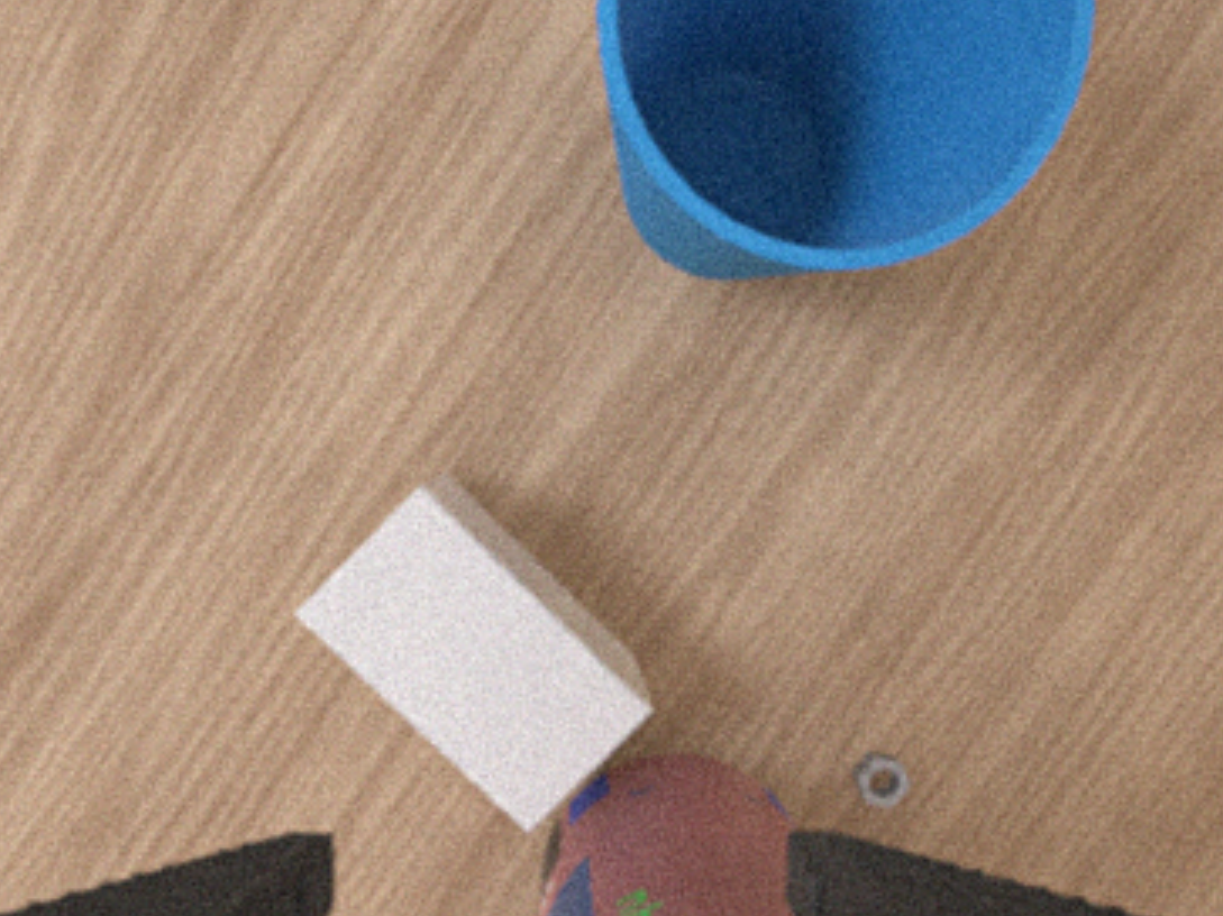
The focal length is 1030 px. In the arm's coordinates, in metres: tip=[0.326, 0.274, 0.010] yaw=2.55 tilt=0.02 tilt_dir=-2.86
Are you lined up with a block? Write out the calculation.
Block: at (480, 651)
Going straight down, the gripper lands at: (555, 694)
Gap right in the picture ≈ -0.018 m
Gap up in the picture ≈ 0.010 m
Picture right, in the arm's axes = (cos(yaw), sin(yaw)) = (cos(2.55), sin(2.55)) = (-0.830, 0.558)
Picture up, in the arm's axes = (-sin(yaw), cos(yaw)) = (-0.558, -0.830)
Move = gap right * picture right + gap up * picture up = -0.018 * (-0.830, 0.558) + 0.010 * (-0.558, -0.830) = (0.009, -0.018) m
Goal = tip + move = (0.326, 0.274) + (0.009, -0.018) = (0.335, 0.256) m
Length of the move = sqrt(0.009^2 + (-0.018)^2) = 0.02012 m
Lined up (within 0.02 m)? 0.02012 >= 0.02, so no
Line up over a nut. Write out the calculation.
Nut: at (887, 789)
Going straight down, the gripper lands at: (555, 694)
Gap right in the picture ≈ 0.093 m
Gap up in the picture ≈ -0.041 m
Picture right, in the arm's axes = (cos(yaw), sin(yaw)) = (cos(2.55), sin(2.55)) = (-0.830, 0.558)
Picture up, in the arm's axes = (-sin(yaw), cos(yaw)) = (-0.558, -0.830)
Move = gap right * picture right + gap up * picture up = 0.093 * (-0.830, 0.558) + (-0.041) * (-0.558, -0.830) = (-0.054, 0.086) m
Goal = tip + move = (0.326, 0.274) + (-0.054, 0.086) = (0.272, 0.360) m
Length of the move = sqrt((-0.054)^2 + 0.086^2) = 0.102 m
Lined up already (within 0.02 m)? 0.102 >= 0.02, so no
